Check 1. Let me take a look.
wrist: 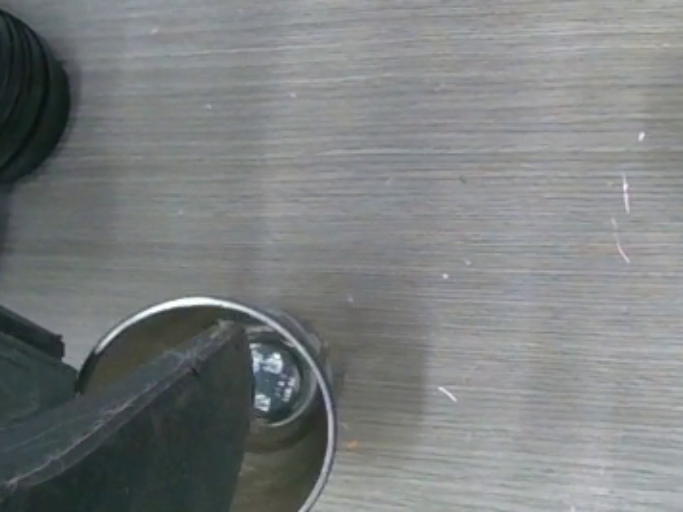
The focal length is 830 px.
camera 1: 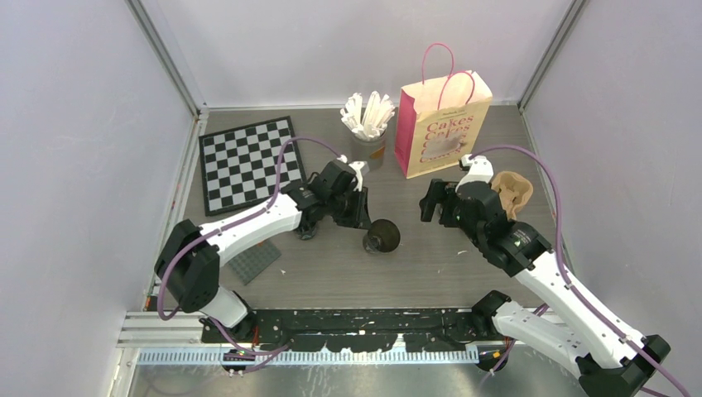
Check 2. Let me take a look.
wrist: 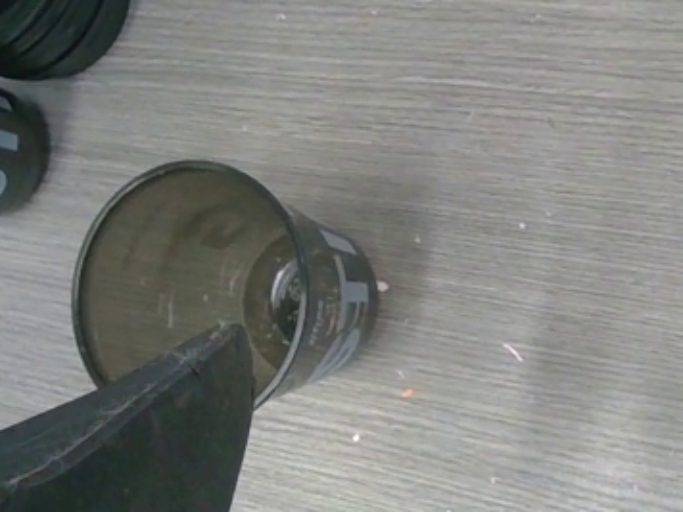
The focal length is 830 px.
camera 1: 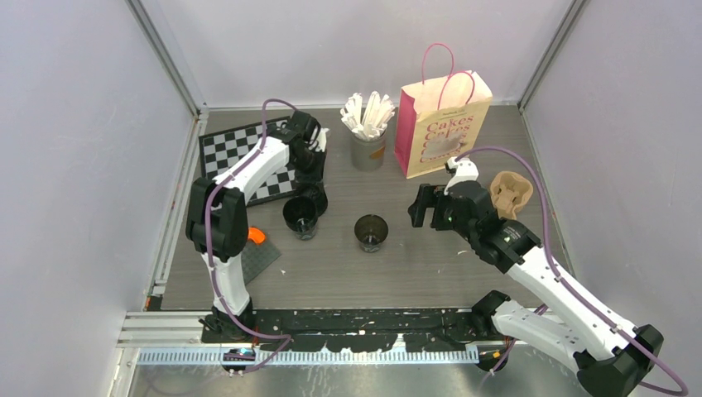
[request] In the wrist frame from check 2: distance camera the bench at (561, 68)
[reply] It's about 0.327 metres away.
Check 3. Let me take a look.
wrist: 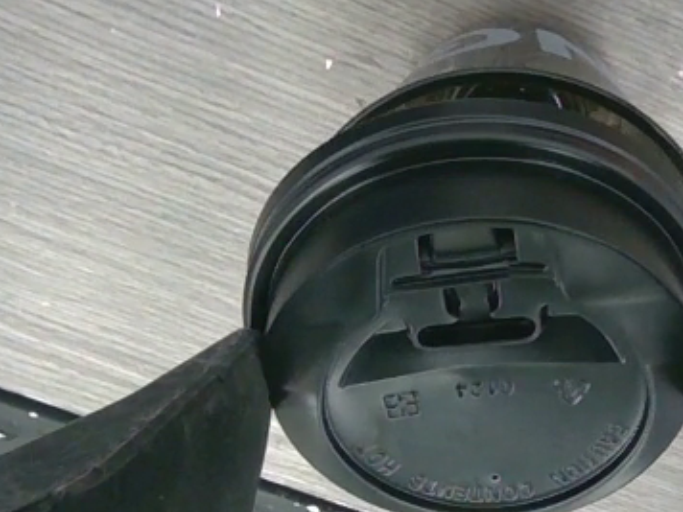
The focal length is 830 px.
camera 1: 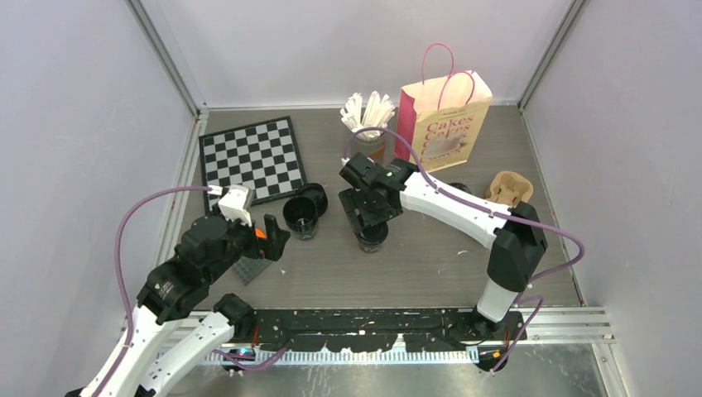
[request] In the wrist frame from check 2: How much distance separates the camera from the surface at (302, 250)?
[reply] Somewhere near 0.261 metres.
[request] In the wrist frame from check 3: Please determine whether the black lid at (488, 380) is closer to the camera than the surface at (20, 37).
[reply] Yes.
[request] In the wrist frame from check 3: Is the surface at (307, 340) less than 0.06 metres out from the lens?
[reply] No.
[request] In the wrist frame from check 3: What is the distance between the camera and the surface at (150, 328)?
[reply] Maybe 0.316 metres.
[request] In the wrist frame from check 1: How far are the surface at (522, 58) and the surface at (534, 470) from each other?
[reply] Estimated: 0.179 metres.
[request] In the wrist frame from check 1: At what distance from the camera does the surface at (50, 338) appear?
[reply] Roughly 0.293 metres.
